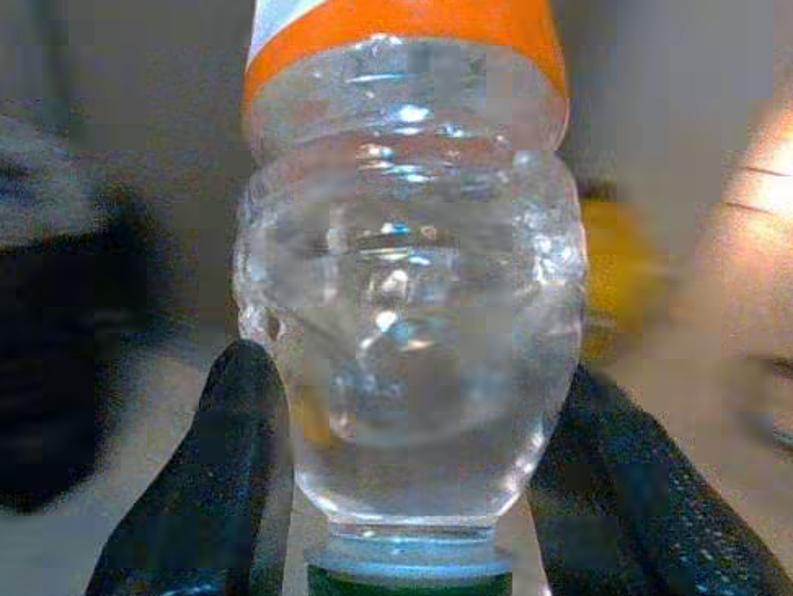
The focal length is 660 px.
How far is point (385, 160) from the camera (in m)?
0.088
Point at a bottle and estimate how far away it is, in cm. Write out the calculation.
Pixel: (412, 266)
Edges: (243, 333), (580, 333)
Apparent span = 580 − 243 = 337 px
Physical span ≈ 4.8 cm
Depth = focal length × physical span / apparent span = 660 × 4.8 / 337 = 9.4 cm
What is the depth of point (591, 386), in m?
0.087
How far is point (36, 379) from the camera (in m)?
0.903
